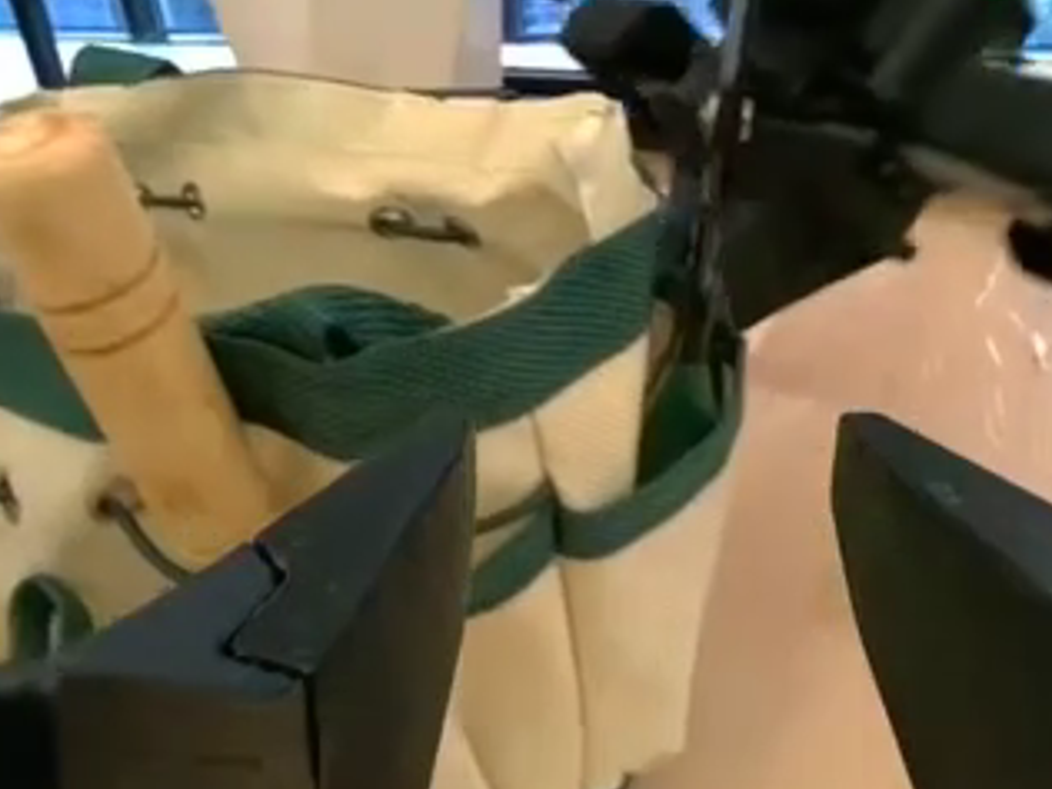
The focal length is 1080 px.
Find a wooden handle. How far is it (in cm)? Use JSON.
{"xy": [114, 341], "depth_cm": 13.8}
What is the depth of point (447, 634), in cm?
9.0
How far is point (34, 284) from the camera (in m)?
0.131
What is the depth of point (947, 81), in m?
0.248
